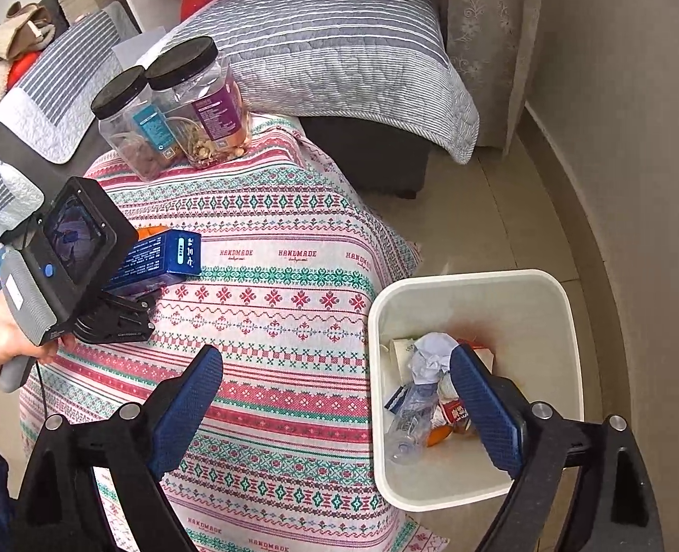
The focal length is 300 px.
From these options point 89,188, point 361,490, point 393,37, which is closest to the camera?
point 89,188

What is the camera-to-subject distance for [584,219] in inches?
18.91

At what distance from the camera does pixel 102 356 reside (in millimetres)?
295

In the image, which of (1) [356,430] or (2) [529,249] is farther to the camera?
(2) [529,249]

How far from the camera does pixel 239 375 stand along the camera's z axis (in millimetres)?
274

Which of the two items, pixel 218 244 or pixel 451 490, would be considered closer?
pixel 451 490

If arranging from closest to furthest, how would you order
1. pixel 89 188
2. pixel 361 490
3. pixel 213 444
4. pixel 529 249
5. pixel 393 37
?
pixel 89 188 → pixel 361 490 → pixel 213 444 → pixel 393 37 → pixel 529 249

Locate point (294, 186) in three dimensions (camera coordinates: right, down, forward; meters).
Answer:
(-0.051, -0.103, 0.336)

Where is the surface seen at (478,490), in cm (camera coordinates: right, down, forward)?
(12.9, 20.1, 21.0)

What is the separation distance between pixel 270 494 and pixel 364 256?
261mm

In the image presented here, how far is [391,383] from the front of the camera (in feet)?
1.562

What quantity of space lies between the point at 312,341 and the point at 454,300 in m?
0.158

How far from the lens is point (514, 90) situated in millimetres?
433

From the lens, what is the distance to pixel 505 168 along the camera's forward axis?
0.640 metres

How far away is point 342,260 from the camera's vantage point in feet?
1.002

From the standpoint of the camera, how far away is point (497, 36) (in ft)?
1.155

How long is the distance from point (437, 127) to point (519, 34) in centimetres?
30.7

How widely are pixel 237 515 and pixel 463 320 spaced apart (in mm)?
351

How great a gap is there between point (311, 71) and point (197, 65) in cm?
15.2

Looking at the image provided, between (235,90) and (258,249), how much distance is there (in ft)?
0.709

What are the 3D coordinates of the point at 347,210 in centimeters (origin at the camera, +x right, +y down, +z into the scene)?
(0.9, -7.2, 33.1)

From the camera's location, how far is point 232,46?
325 mm
